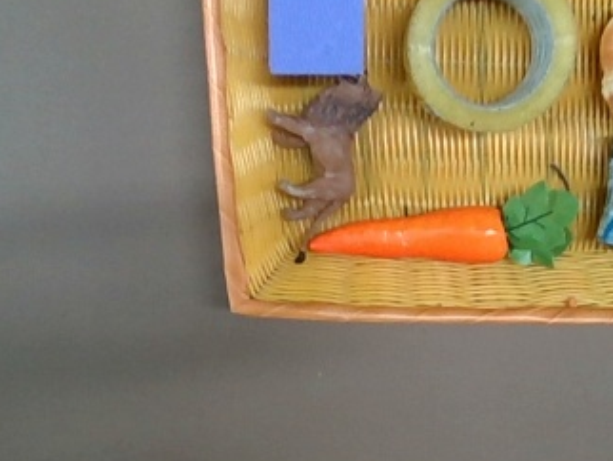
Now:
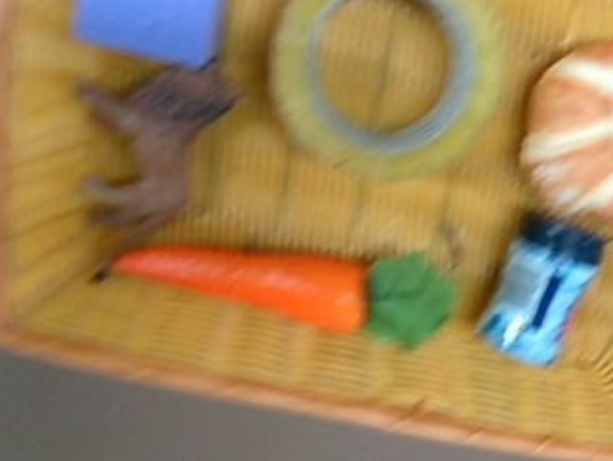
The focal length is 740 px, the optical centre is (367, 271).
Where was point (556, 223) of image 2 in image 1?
out of view
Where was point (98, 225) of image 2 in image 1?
[294, 219]
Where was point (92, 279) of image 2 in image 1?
[297, 259]
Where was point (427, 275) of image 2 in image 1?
[551, 199]
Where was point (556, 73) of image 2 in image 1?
out of view
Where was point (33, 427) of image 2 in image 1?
[263, 398]
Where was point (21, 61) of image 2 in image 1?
[235, 101]
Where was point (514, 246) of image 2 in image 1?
out of view
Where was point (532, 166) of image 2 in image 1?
out of view
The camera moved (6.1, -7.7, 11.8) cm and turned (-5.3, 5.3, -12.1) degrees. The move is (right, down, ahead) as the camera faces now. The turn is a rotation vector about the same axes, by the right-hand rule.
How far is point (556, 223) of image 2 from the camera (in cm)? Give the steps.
Match in image 1: out of view, so can't triangulate
Estimated depth: about 39.6 cm
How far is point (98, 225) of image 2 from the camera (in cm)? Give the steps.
Match in image 1: (294, 219)
Lens distortion: small
Corrected for the turn = (294, 219) rotated by (5.3, -5.3, 12.1) degrees = (243, 127)
Disparity in x = 243 - 98 = 145 px
Pixels from centre = 243 - 367 = -124 px
Depth = (focal length * move right - pixels from centre * move ahead) / disparity = (740 * 6.1 - (-124) * 11.8) / 145 = (4514 - (-1463.2)) / 145 = 5977.2 / 145 = 41.2 cm
